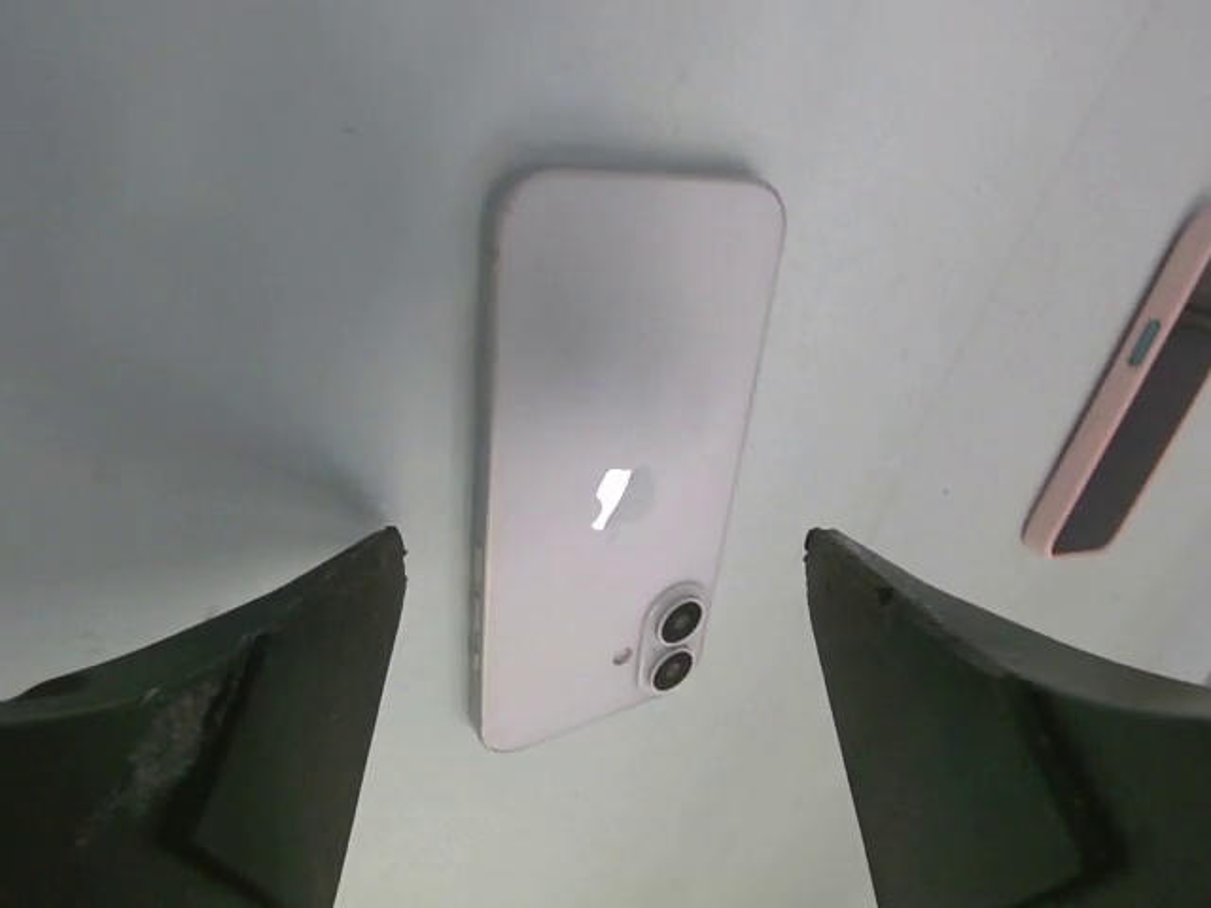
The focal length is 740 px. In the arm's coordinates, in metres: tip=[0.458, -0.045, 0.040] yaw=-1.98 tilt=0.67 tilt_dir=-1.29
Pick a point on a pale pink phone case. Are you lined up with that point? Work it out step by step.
Pale pink phone case: at (1183, 269)
Going straight down, the gripper lands at: (544, 492)
Gap right in the picture ≈ 0.271 m
Gap up in the picture ≈ 0.018 m
Picture right, in the arm's axes = (cos(yaw), sin(yaw)) = (cos(-1.98), sin(-1.98)) = (-0.398, -0.917)
Picture up, in the arm's axes = (-sin(yaw), cos(yaw)) = (0.917, -0.398)
Move = gap right * picture right + gap up * picture up = 0.271 * (-0.398, -0.917) + 0.018 * (0.917, -0.398) = (-0.091, -0.256) m
New position = tip + move = (0.458, -0.045) + (-0.091, -0.256) = (0.367, -0.301) m
Length of the move = sqrt((-0.091)^2 + (-0.256)^2) = 0.272 m
Lined up (within 0.02 m)? 0.272 >= 0.02, so no
